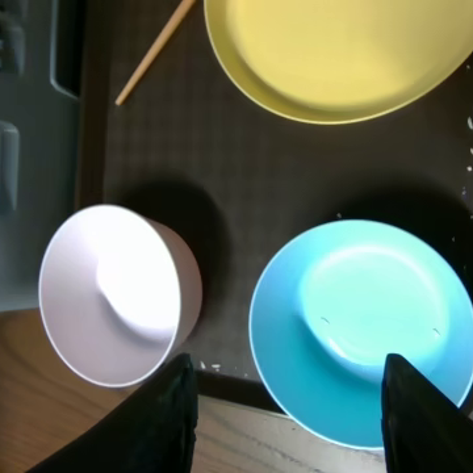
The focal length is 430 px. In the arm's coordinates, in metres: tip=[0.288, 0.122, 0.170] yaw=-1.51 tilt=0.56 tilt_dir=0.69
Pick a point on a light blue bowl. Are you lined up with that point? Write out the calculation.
Light blue bowl: at (361, 297)
Spot straight below the gripper: (386, 298)
Offset right in the image ≈ -0.015 m
Offset up in the image ≈ 0.000 m
Image right, in the arm's axes = (cos(yaw), sin(yaw)) = (cos(-1.51), sin(-1.51)) = (0.061, -0.998)
Image up, in the arm's axes = (-sin(yaw), cos(yaw)) = (0.998, 0.061)
Move = offset right * image right + offset up * image up = -0.015 * (0.061, -0.998) + 0.000 * (0.998, 0.061) = (-0.001, 0.015) m
Target = tip + move = (0.288, 0.122) + (-0.001, 0.015) = (0.287, 0.137) m
Distance to move = sqrt((-0.001)^2 + 0.015^2) = 0.015 m
Lined up (within 0.02 m)? 0.015 < 0.02, so yes
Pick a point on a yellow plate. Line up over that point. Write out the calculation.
Yellow plate: at (333, 61)
Spot straight below the gripper: (386, 298)
Offset right in the image ≈ -0.033 m
Offset up in the image ≈ 0.149 m
Image right, in the arm's axes = (cos(yaw), sin(yaw)) = (cos(-1.51), sin(-1.51)) = (0.061, -0.998)
Image up, in the arm's axes = (-sin(yaw), cos(yaw)) = (0.998, 0.061)
Move = offset right * image right + offset up * image up = -0.033 * (0.061, -0.998) + 0.149 * (0.998, 0.061) = (0.147, 0.042) m
Target = tip + move = (0.288, 0.122) + (0.147, 0.042) = (0.435, 0.164) m
Distance to move = sqrt(0.147^2 + 0.042^2) = 0.153 m
Lined up to begin with (within 0.02 m)? 0.153 >= 0.02, so no
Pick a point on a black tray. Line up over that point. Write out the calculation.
Black tray: at (239, 175)
Spot straight below the gripper: (386, 298)
Offset right in the image ≈ -0.099 m
Offset up in the image ≈ 0.080 m
Image right, in the arm's axes = (cos(yaw), sin(yaw)) = (cos(-1.51), sin(-1.51)) = (0.061, -0.998)
Image up, in the arm's axes = (-sin(yaw), cos(yaw)) = (0.998, 0.061)
Move = offset right * image right + offset up * image up = -0.099 * (0.061, -0.998) + 0.080 * (0.998, 0.061) = (0.074, 0.104) m
Target = tip + move = (0.288, 0.122) + (0.074, 0.104) = (0.362, 0.226) m
Distance to move = sqrt(0.074^2 + 0.104^2) = 0.128 m
Lined up to begin with (within 0.02 m)? 0.128 >= 0.02, so no
